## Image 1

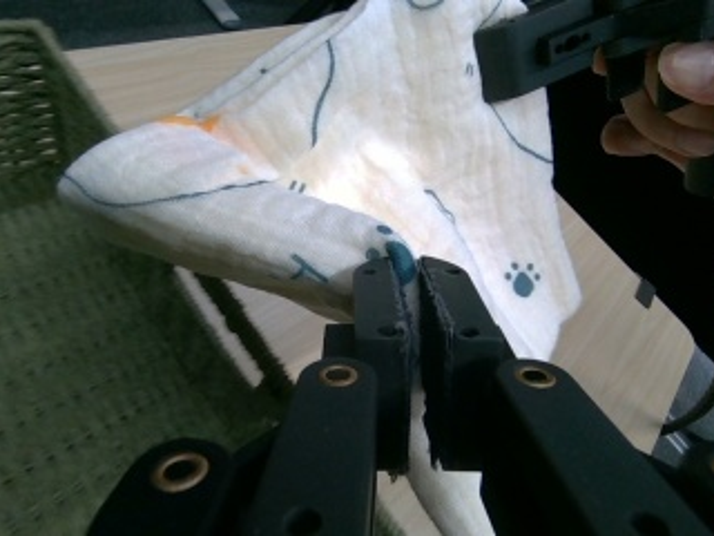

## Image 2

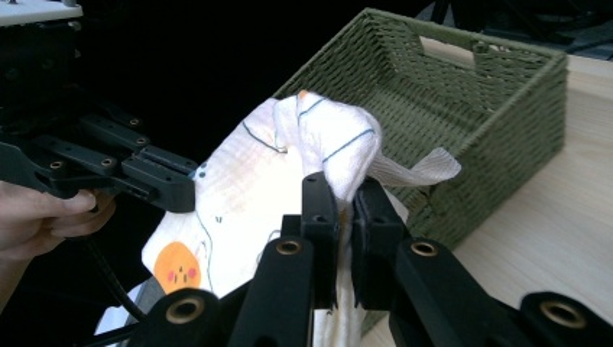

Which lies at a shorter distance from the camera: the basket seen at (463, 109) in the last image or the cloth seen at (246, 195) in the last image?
The cloth is the nearer one.
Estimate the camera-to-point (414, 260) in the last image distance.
The depth is 6.8 cm.
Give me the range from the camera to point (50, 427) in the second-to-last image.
About 26.8 cm from the camera.
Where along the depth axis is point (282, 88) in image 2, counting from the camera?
It's roughly 42.1 cm from the lens.
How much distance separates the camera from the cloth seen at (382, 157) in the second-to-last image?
Its depth is about 16.5 cm.
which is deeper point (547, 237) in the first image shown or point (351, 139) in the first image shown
My answer is point (547, 237) in the first image shown.
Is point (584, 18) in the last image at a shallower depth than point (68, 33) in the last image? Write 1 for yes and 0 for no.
0
